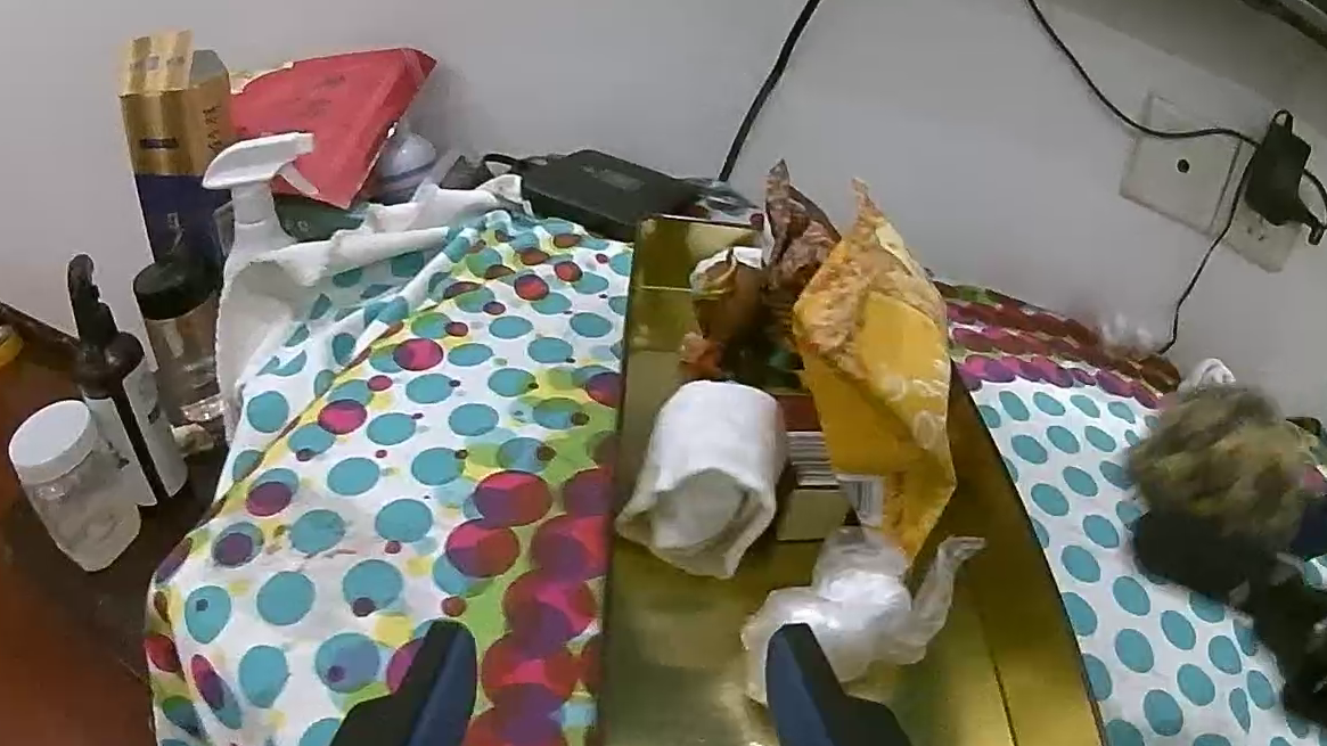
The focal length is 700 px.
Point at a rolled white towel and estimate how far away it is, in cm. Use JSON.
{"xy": [711, 490], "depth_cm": 23.3}
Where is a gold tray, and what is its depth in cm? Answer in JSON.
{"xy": [1030, 575], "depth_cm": 22.0}
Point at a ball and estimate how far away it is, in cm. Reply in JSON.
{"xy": [1218, 461], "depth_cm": 13.0}
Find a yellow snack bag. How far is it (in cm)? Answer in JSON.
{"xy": [882, 382], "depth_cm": 19.7}
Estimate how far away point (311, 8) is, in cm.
55.8
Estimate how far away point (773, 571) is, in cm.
27.1
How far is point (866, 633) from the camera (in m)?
0.211
